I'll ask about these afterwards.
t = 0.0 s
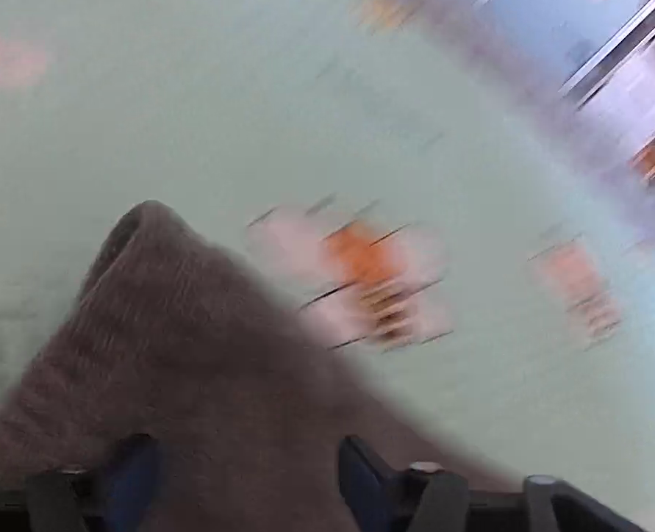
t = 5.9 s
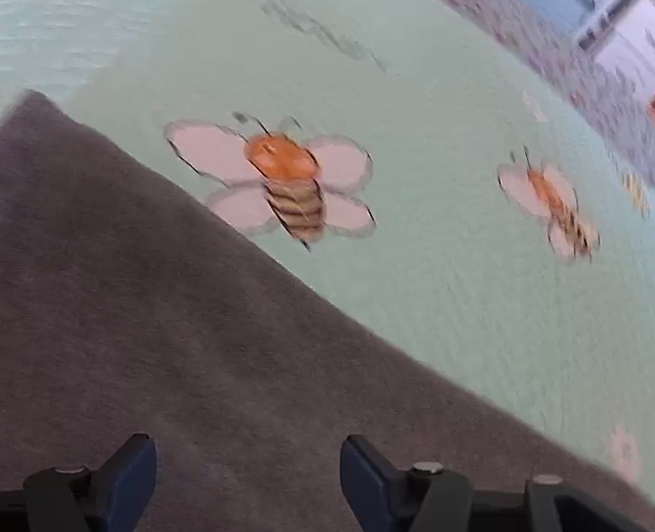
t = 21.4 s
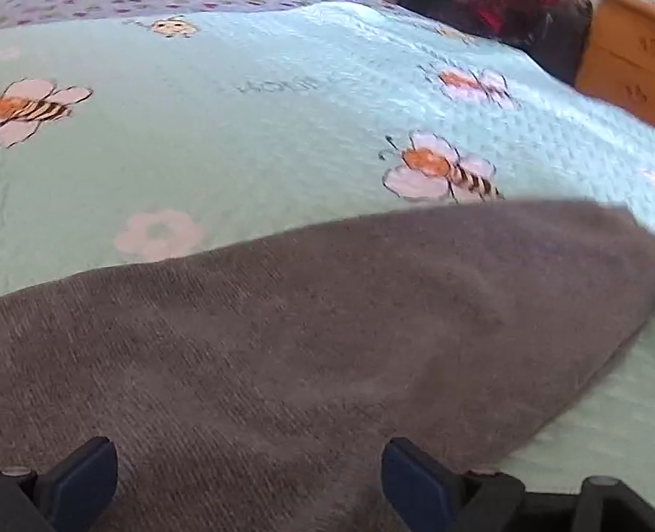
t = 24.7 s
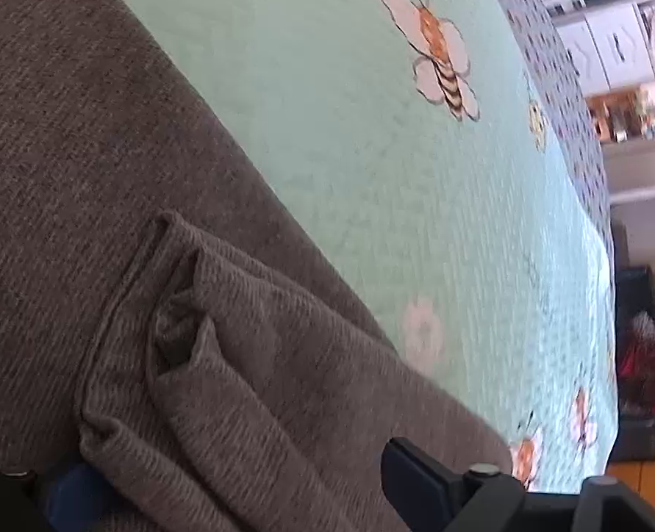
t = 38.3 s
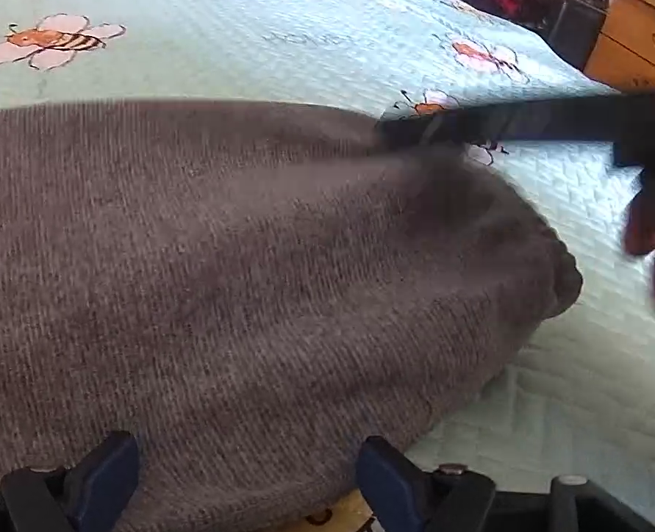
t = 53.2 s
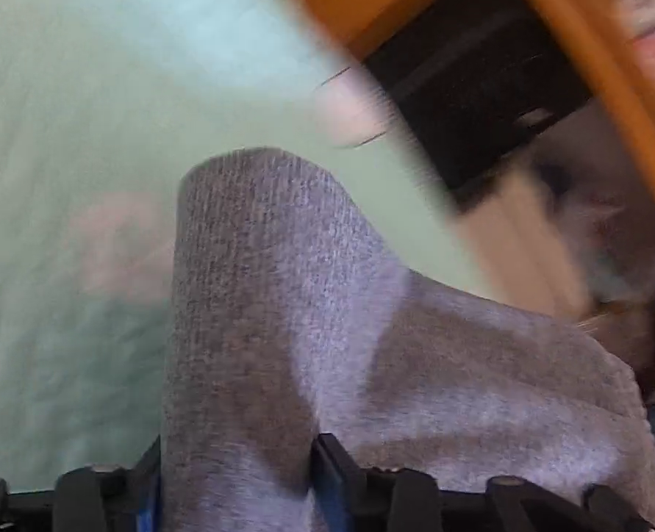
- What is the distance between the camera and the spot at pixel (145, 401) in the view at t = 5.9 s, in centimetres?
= 17.1
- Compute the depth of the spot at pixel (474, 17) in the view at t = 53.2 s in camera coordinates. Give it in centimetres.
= 99.5
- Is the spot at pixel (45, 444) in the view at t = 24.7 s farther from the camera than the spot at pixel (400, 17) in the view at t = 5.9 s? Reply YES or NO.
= NO
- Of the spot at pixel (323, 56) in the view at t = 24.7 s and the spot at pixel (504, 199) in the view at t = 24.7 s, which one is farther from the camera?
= spot at pixel (504, 199) in the view at t = 24.7 s
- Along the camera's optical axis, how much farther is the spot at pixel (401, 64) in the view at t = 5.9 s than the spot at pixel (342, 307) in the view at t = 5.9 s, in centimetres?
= 23.3
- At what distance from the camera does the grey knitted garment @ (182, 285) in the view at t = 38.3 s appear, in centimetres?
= 16.0
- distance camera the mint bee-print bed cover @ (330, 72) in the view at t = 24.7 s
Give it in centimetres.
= 29.5
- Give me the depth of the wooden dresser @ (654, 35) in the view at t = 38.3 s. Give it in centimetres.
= 121.3
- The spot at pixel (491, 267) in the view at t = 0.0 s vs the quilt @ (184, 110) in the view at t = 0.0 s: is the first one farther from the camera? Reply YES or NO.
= YES
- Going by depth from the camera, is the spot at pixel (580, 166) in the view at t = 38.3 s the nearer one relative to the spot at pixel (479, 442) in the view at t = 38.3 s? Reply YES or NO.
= NO
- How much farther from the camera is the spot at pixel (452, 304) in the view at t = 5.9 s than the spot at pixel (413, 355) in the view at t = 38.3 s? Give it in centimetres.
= 16.6
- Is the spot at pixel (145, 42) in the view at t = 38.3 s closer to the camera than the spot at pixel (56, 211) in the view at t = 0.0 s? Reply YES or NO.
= NO
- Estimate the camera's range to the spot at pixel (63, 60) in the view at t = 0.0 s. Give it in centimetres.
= 26.8
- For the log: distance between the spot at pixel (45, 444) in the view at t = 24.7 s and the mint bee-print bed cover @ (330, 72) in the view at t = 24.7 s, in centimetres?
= 24.5
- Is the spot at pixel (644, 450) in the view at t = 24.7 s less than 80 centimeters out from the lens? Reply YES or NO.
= NO
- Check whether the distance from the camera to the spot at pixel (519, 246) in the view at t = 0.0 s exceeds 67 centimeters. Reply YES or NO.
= NO
